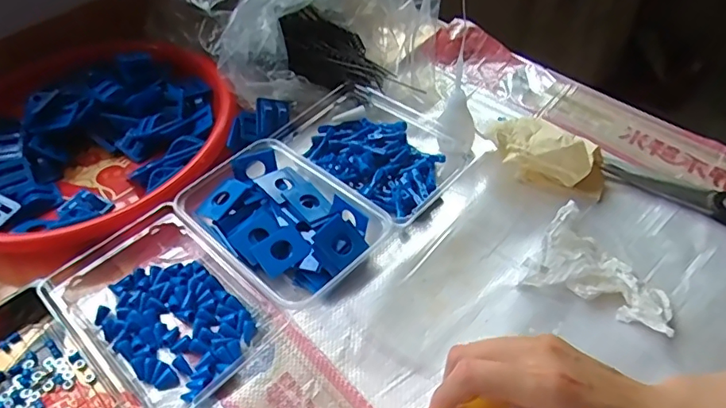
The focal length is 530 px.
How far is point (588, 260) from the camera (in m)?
0.359
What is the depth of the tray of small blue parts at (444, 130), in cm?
50.6
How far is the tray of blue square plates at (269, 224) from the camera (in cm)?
44.3
